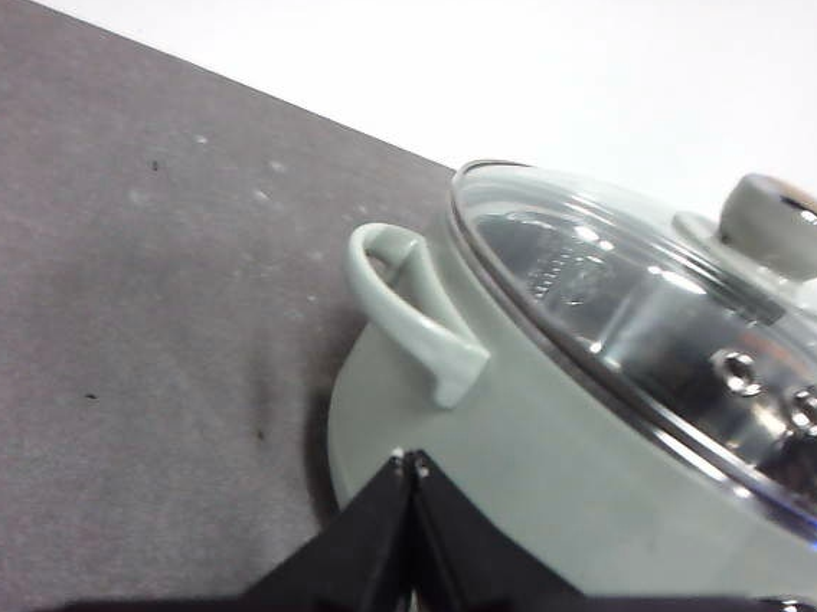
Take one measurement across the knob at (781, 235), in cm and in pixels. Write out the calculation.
Real size ≈ 3.1 cm
Opposite edges: (765, 265), (805, 193)
Apparent size = √((805 − 765)² + (265 − 193)²) = 82 px
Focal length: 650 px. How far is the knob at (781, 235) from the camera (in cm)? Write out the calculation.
Depth = focal length × real size / apparent size = 650 × 3.1 / 82 = 24.6 cm
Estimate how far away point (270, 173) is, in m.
0.55
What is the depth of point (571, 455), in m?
0.19
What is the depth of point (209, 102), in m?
0.62
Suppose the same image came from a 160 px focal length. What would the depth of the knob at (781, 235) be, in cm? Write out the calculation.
Depth = focal length × real size / apparent size = 160 × 3.1 / 82 = 6.0 cm
